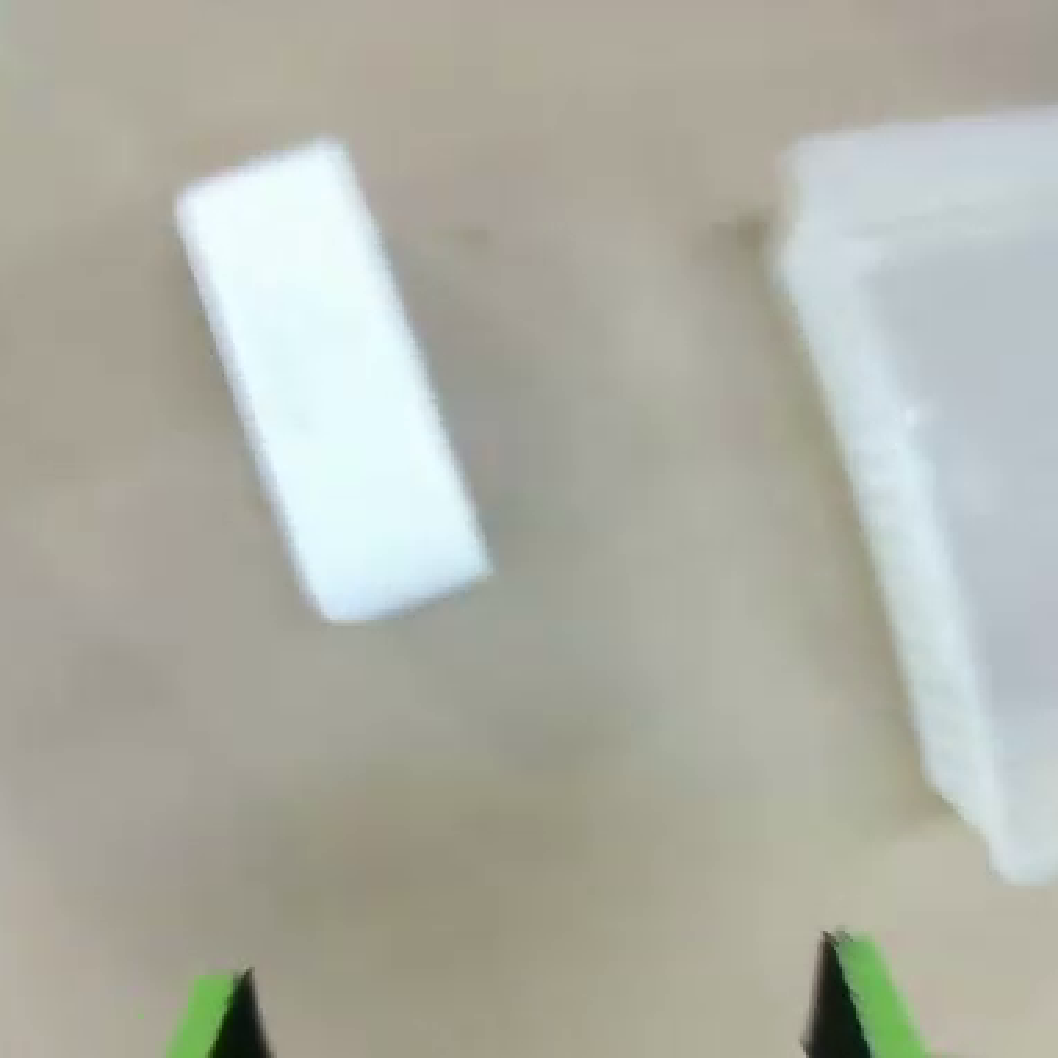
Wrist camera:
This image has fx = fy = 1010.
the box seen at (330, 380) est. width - 2.0 inches
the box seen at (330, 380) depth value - 10.3 inches
